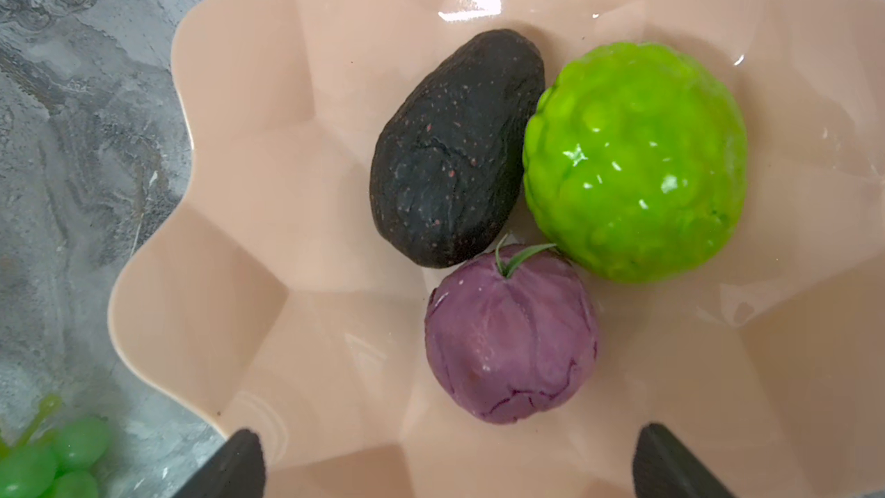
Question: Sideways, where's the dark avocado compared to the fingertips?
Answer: 0.3 cm to the left

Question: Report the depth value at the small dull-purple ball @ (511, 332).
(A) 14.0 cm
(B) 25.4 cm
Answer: A

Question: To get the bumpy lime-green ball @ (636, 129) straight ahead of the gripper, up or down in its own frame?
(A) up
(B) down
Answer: A

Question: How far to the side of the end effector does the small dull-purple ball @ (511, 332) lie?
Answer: 1.7 cm to the right

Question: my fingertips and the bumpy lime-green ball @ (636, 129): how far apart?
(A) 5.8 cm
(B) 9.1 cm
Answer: B

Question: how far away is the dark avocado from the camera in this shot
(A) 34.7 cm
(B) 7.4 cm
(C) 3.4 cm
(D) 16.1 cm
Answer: D

